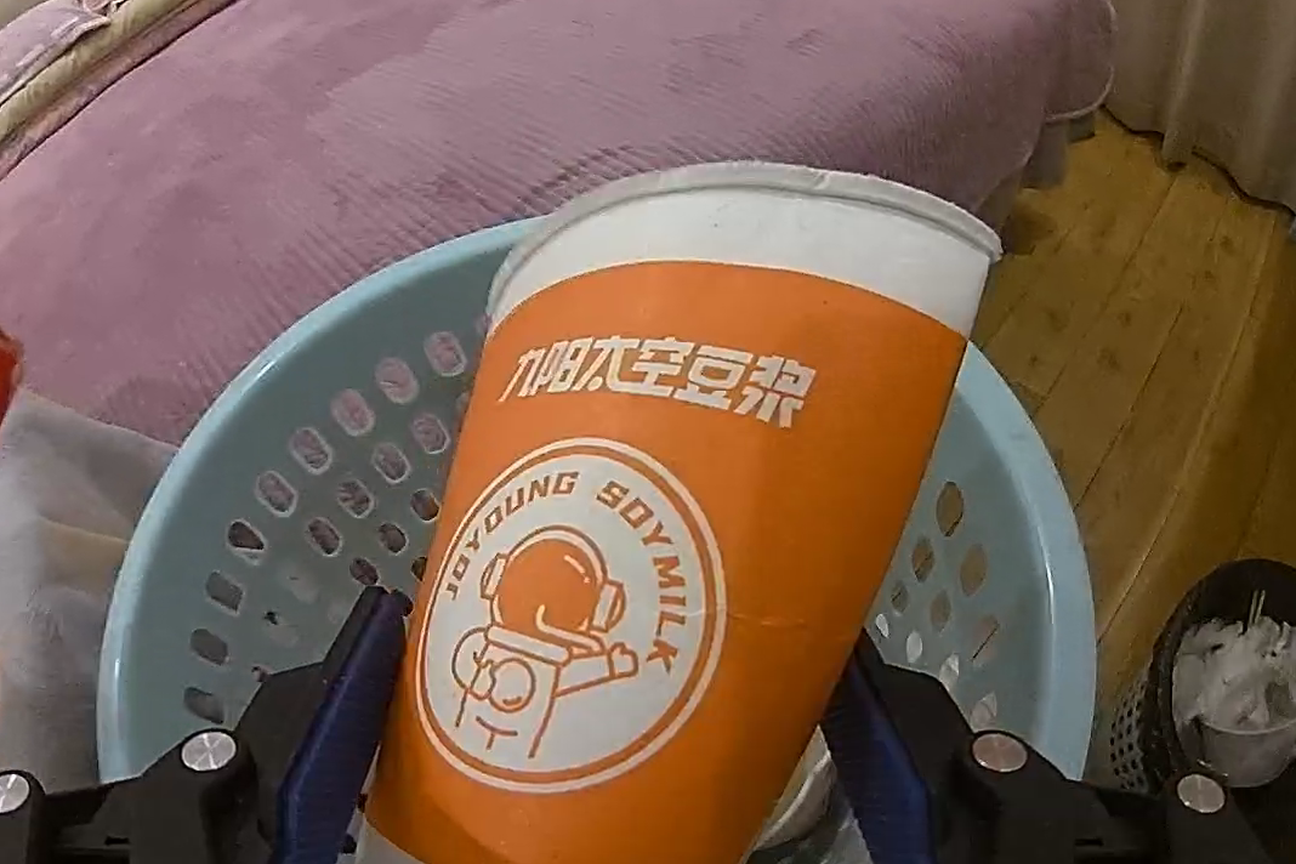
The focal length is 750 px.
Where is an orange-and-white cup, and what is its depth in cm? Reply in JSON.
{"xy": [720, 364], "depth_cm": 9.1}
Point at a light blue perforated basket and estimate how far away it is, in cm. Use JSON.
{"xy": [302, 490], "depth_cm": 25.9}
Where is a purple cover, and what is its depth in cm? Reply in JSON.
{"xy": [518, 41], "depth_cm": 72.2}
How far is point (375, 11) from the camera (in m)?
0.904
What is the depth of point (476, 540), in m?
0.096
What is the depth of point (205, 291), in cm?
57.8
